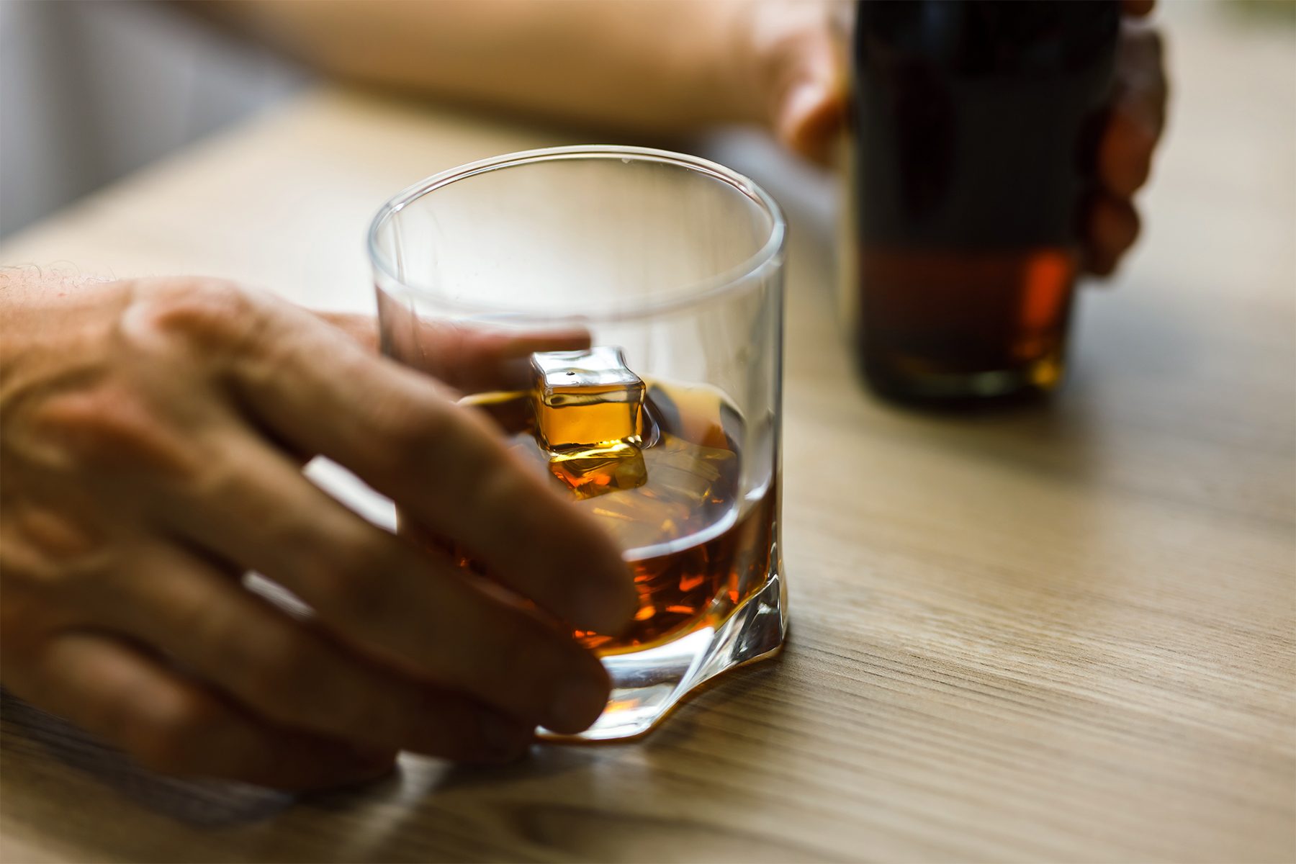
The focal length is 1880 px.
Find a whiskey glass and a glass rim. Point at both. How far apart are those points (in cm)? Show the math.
Whiskey glass: at (617, 379), depth ≈ 38.4 cm
Glass rim: at (592, 152), depth ≈ 40.6 cm
Difference across the image ≈ 5.0 cm
Depth difference = 40.6 - 38.4 = 2.2 cm
Total distance = √(difference across the image² + depth difference²) = √(5.0² + 2.2²) = 5.5 cm
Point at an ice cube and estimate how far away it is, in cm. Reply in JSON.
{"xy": [590, 419], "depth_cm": 38.4}
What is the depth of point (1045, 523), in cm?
46.2
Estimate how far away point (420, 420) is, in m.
0.34
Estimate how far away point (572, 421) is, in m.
0.38
